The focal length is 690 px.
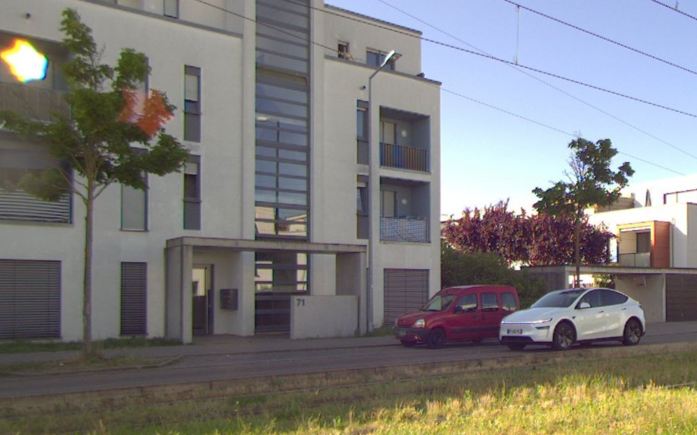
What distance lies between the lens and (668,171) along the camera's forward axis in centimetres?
4413

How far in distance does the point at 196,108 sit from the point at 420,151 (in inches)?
361

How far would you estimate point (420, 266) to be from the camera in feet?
92.7

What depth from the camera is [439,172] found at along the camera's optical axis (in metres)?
28.4

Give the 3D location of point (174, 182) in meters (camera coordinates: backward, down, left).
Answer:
(-23.53, -1.03, 5.47)

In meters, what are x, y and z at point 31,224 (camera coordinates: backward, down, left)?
(-21.42, 0.27, 8.88)

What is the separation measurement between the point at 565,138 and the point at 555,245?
17.4 metres

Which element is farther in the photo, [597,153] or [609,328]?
[597,153]

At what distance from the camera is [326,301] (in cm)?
2220

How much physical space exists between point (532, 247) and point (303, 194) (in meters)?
17.9

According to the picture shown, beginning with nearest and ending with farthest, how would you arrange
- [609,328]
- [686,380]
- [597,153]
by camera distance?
[686,380]
[609,328]
[597,153]

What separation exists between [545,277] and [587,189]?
8.87 m

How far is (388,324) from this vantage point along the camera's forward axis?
24.0m

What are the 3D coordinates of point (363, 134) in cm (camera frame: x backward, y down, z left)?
(-2739, -308, -65)

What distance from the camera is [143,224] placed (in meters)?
23.0

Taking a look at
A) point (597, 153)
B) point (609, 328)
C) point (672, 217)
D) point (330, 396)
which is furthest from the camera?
point (672, 217)

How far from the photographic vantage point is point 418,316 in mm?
19058

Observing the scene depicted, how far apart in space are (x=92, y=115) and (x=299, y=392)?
7831mm

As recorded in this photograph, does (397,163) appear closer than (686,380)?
No

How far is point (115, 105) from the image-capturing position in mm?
15492

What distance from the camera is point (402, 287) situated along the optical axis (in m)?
27.9

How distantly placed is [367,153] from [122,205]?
769 cm

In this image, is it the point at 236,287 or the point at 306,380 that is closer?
the point at 306,380
